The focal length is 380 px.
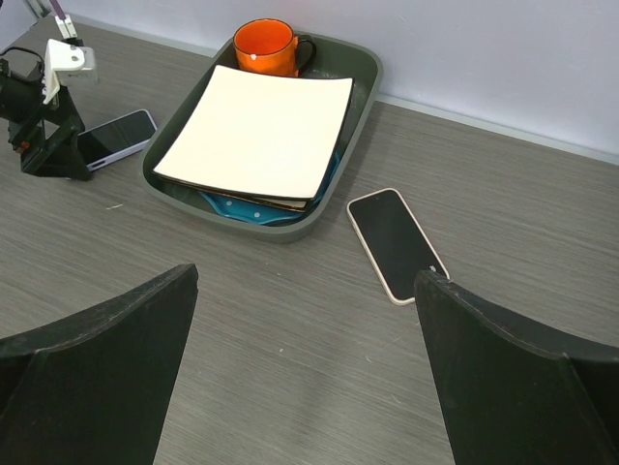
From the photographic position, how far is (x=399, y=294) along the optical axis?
0.43m

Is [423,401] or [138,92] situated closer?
[423,401]

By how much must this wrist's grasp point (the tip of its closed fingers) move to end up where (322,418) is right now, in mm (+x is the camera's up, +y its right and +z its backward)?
(-171, 15, -234)

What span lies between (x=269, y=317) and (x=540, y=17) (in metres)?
0.48

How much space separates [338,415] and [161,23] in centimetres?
72.8

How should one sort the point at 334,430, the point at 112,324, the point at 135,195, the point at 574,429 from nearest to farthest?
the point at 574,429 < the point at 112,324 < the point at 334,430 < the point at 135,195

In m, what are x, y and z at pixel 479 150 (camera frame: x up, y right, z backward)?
(0.117, 0.244, -0.545)

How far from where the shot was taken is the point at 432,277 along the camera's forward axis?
0.13 m

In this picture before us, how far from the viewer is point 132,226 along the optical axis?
50.5cm

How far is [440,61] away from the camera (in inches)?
21.54

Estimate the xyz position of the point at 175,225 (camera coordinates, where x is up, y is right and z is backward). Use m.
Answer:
(0.009, -0.180, -0.503)

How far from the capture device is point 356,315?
0.43 meters

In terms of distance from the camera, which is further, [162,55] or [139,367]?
[162,55]

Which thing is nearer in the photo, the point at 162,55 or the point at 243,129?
the point at 243,129

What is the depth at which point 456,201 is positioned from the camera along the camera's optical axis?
0.50m

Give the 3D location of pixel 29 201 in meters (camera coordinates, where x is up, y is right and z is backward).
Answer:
(0.042, -0.399, -0.531)

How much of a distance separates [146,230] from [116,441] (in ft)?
1.47

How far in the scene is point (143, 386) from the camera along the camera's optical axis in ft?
0.34

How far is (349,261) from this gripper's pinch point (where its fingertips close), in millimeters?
323

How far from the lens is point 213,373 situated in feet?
1.34

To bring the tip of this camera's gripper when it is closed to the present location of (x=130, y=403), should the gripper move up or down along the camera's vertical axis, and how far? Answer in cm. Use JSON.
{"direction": "down", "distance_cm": 2.6}

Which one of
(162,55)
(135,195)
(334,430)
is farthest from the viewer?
(162,55)

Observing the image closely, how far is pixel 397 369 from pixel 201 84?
18.28 inches

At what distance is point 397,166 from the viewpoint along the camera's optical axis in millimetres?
537

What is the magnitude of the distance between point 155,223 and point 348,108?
0.982 feet

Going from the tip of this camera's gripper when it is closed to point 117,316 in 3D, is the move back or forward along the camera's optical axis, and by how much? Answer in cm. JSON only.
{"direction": "back", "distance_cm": 5.6}

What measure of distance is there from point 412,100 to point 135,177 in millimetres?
448
